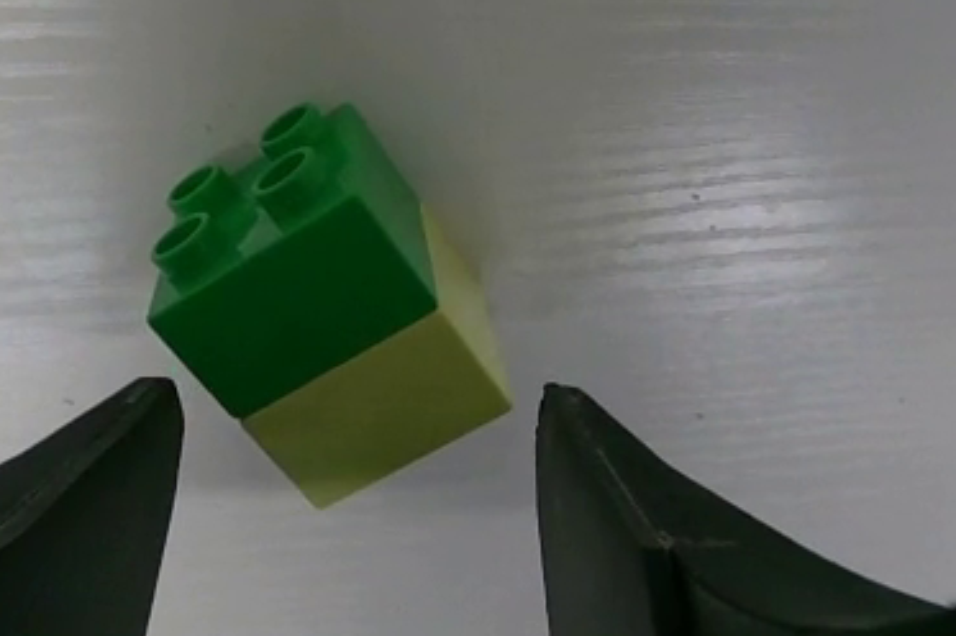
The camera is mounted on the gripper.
Euclidean distance to the long dark green lego from fingertips: 0.036 meters
